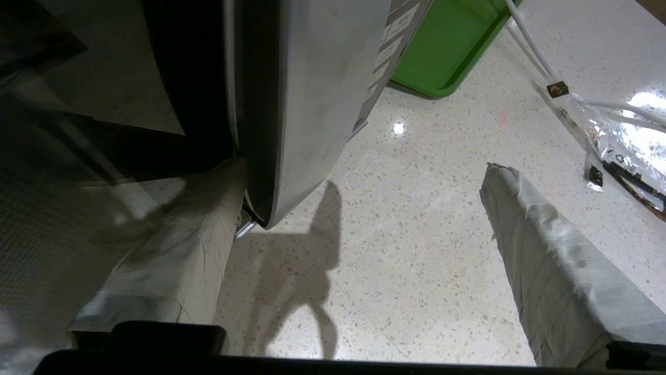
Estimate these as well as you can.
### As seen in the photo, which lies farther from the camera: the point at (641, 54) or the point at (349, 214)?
The point at (641, 54).

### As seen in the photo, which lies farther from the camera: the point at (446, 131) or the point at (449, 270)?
The point at (446, 131).

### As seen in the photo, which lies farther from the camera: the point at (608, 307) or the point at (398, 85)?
The point at (398, 85).

